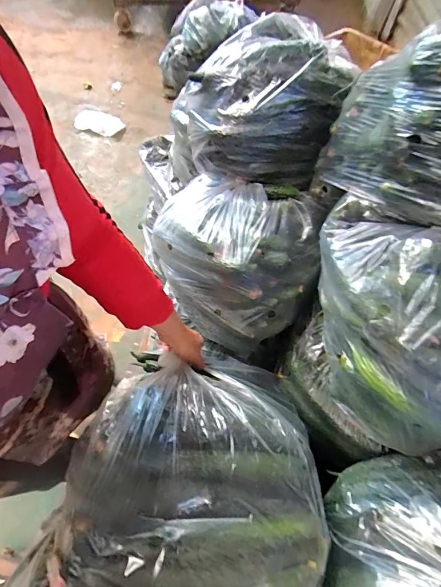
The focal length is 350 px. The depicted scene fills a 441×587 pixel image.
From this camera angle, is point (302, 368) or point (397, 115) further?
point (302, 368)

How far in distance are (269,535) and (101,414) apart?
0.269 m

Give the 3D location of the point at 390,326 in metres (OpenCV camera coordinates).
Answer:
(0.232, 0.045, 0.480)

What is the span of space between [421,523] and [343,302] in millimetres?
305

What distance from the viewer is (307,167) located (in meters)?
0.753

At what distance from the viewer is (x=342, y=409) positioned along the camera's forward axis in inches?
23.75

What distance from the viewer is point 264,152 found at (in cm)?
72.5

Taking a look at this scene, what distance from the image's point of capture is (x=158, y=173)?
1196mm

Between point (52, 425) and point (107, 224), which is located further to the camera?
point (52, 425)

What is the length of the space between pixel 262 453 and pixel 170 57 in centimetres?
232.8

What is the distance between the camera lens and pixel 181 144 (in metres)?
1.023

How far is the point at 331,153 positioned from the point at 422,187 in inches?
8.88

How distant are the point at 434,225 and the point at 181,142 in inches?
29.30

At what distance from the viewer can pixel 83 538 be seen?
15.34 inches

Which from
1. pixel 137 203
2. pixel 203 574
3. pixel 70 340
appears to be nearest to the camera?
pixel 203 574

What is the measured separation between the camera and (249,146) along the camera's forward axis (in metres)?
0.715

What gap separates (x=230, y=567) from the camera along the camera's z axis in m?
0.394

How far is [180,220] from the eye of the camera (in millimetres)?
715

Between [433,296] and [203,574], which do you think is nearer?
[203,574]

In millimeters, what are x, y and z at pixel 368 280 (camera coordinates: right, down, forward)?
(219, -19, 517)

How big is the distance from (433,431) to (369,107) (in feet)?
1.656

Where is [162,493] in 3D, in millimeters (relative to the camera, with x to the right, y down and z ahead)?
(-72, 247, 432)

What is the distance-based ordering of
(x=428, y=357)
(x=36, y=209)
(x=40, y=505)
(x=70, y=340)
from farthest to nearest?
(x=40, y=505)
(x=70, y=340)
(x=428, y=357)
(x=36, y=209)
